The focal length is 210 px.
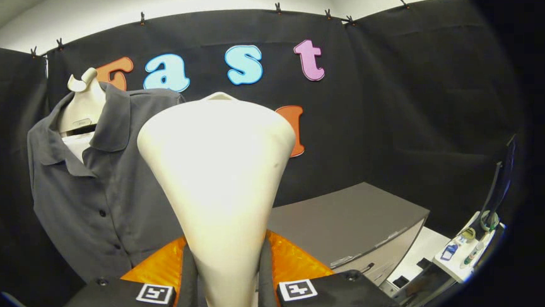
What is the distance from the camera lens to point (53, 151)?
0.807 ft

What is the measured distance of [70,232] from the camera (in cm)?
27.9

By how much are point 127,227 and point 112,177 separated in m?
0.138

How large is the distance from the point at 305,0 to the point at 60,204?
1915 millimetres

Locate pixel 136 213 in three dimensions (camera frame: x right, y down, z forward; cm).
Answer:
(-27.4, 15.0, 34.5)

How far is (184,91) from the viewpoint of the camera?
37.85 inches

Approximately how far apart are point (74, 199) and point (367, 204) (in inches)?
33.35

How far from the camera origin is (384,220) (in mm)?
528

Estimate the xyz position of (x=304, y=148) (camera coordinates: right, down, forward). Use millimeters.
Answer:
(205, -33, 1284)

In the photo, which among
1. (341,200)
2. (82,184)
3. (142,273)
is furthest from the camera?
(341,200)

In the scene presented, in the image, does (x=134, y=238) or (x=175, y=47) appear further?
(x=175, y=47)

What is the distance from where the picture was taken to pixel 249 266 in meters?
0.108

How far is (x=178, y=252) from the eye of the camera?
99 mm

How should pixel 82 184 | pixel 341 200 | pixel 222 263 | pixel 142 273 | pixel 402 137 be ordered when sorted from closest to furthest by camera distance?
pixel 142 273, pixel 222 263, pixel 82 184, pixel 341 200, pixel 402 137

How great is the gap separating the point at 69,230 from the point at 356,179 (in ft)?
5.295

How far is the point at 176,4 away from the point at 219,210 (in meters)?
1.473

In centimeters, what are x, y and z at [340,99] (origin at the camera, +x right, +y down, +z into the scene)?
(47.2, -40.0, 129.1)

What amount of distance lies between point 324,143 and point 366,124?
14.78 inches

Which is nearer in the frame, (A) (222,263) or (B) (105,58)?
(A) (222,263)

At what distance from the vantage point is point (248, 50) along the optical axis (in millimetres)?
1030

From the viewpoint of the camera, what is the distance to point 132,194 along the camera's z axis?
0.337m

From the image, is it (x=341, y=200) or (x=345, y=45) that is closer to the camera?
(x=341, y=200)

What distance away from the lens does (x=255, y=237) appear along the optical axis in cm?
11.2
